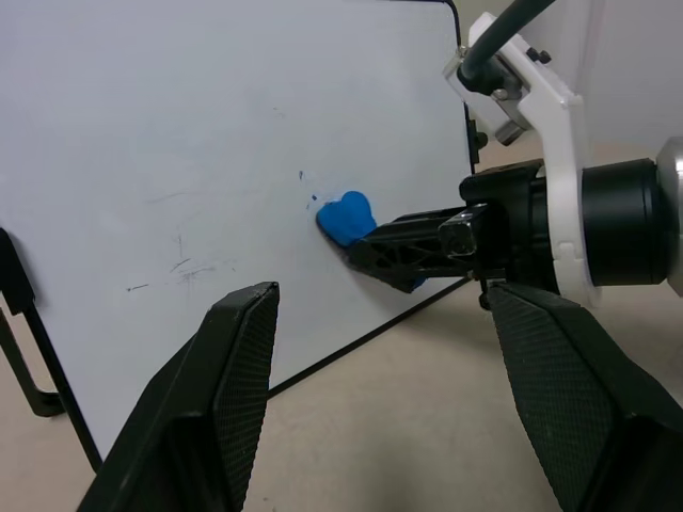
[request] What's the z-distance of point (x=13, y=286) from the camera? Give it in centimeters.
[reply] 15.1 centimeters.
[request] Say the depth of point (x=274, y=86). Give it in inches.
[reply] 8.4 inches.
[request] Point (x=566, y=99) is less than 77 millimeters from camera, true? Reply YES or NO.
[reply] NO.
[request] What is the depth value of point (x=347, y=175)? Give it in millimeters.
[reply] 244 millimeters.
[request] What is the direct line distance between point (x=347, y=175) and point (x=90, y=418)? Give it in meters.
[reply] 0.172 meters.
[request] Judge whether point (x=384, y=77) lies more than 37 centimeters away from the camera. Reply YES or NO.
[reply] NO.
